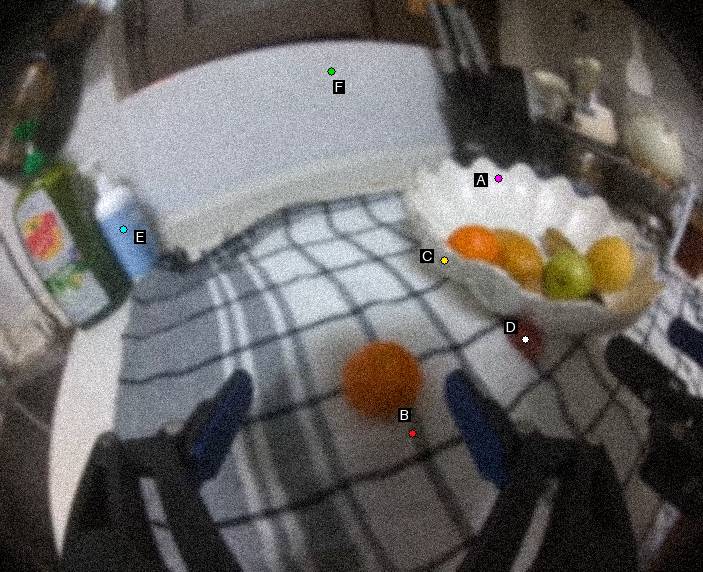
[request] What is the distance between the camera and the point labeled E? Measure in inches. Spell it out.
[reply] Nine inches
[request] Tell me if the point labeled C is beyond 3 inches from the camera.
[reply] Yes
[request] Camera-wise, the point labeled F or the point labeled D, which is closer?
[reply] The point labeled D
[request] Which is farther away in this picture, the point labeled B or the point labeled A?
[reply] The point labeled A
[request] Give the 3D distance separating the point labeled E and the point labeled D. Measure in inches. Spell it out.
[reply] Seventeen inches
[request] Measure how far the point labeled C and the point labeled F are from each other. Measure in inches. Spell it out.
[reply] Thirteen inches
